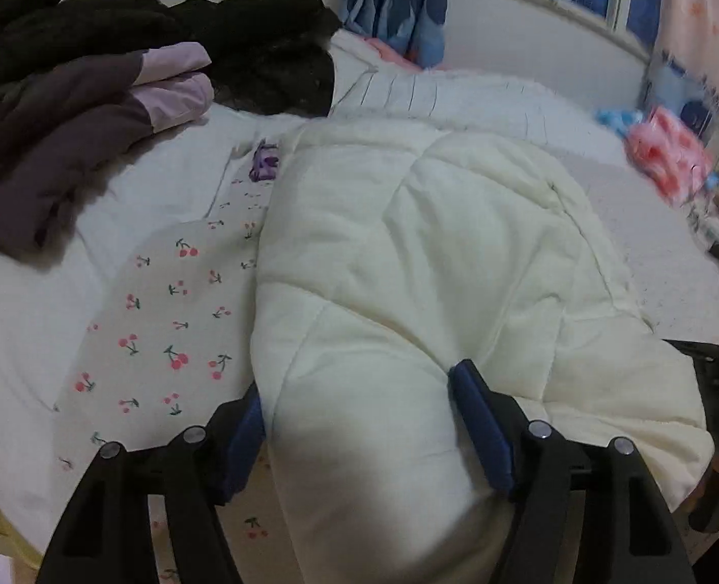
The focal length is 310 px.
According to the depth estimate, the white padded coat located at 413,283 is 14.0cm from the camera.
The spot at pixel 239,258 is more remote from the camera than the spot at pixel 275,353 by 12.4cm.
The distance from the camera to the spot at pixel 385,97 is 60.1cm.
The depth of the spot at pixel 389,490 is 8.1cm.
